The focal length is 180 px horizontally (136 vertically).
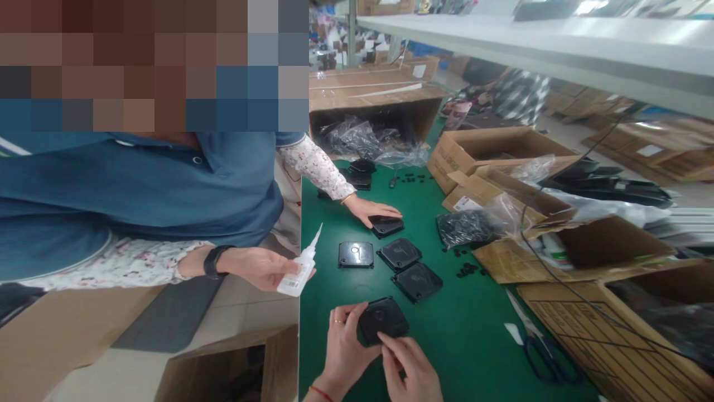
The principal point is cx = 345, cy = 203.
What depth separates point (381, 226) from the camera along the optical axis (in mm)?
513

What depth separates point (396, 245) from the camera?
466 millimetres

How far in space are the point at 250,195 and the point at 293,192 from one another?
99.9cm

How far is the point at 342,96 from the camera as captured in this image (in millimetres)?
682

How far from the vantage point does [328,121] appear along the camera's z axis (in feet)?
2.765

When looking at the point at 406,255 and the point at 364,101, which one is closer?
the point at 406,255

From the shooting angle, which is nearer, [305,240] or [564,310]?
[564,310]

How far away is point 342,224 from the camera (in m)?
0.575

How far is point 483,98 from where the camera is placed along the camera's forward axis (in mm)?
1119

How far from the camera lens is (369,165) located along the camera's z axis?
728 millimetres

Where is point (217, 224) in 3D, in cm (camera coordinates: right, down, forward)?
(-27.5, 5.9, 38.0)

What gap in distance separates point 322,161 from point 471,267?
0.525 m

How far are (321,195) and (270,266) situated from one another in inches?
16.45

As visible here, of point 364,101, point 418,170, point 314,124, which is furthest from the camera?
point 314,124

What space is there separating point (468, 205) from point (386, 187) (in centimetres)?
27.7

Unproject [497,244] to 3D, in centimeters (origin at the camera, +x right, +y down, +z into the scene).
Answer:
(33.4, 12.0, 39.0)

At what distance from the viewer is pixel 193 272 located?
27.7 cm

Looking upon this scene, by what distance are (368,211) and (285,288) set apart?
312mm

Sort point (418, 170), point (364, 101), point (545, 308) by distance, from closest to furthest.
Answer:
point (545, 308) → point (364, 101) → point (418, 170)

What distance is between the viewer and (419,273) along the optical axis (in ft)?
1.379

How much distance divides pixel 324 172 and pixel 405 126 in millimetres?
698

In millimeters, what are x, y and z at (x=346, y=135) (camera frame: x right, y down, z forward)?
(1, -377, 739)
